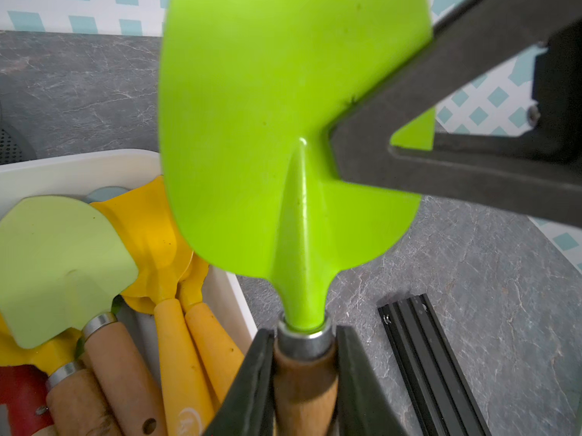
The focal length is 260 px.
What's the depth of the wooden handle at (126, 380) in this frame in centimeters? -> 15.5 cm
Tell me how far the end effector's fingertips are from the bright green shovel. In centimeters, please. -> 9.0 cm
How should I move — left/right, up/down — so the gripper aims at the wooden handle at (126, 380) in centimeters? -> Left 10.7 cm; down 7.4 cm
